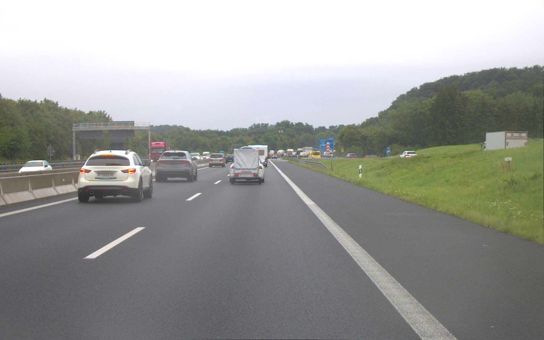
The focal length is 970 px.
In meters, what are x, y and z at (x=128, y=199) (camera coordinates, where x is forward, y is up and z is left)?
(29.45, -1.00, 4.30)

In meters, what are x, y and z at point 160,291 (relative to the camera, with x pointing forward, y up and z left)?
(10.59, -1.35, 1.20)

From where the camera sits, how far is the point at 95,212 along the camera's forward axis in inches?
958

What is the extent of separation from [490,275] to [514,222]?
8174 millimetres

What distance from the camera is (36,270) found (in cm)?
1238

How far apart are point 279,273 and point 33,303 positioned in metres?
3.42

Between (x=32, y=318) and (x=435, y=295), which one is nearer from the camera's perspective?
(x=32, y=318)

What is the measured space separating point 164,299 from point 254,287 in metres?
1.25

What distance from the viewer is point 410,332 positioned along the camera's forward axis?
325 inches

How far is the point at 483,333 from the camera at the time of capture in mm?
8235

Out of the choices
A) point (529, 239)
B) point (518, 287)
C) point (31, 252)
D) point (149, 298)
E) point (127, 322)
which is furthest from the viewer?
point (529, 239)

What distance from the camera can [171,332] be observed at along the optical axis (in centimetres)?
825

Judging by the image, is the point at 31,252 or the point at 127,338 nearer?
the point at 127,338

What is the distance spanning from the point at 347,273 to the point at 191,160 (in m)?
39.7

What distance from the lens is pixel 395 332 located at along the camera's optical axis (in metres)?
8.26

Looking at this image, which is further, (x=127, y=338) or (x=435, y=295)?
(x=435, y=295)

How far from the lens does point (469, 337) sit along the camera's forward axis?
8091mm

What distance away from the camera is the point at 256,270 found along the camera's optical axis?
12348mm

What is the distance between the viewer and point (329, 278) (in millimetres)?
11510

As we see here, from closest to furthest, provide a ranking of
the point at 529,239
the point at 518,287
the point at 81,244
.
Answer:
the point at 518,287 → the point at 81,244 → the point at 529,239

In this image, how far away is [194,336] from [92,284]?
135 inches

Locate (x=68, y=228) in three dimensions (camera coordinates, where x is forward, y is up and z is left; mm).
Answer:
(19124, -1209, 3975)

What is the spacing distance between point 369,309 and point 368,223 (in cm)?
1142
